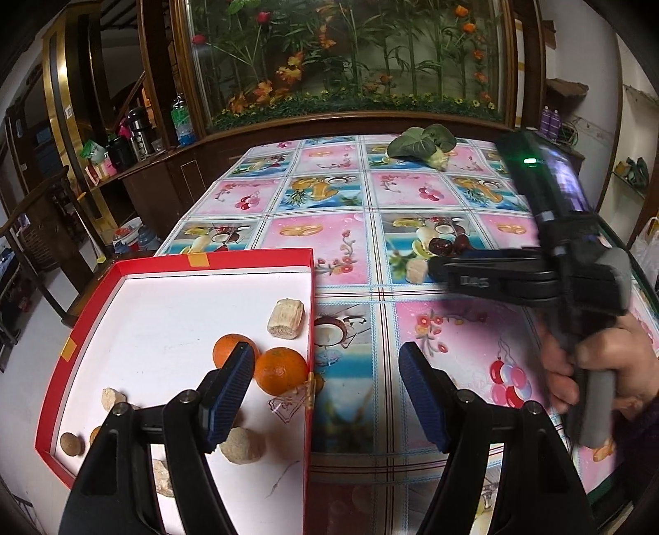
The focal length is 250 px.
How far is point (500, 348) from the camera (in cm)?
16.7
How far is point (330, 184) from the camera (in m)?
0.40
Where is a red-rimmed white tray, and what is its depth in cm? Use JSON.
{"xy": [143, 338], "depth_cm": 19.2}
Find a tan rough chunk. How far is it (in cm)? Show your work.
Location: (284, 320)
Edges: (280, 337), (290, 299)
Apparent size = √((290 − 280)² + (337 − 299)²) = 39 px
Real size ≈ 3.1 cm
Depth = focal length × real size ÷ apparent size = 250 × 3.1 ÷ 39 = 19.9 cm
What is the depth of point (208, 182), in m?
1.32
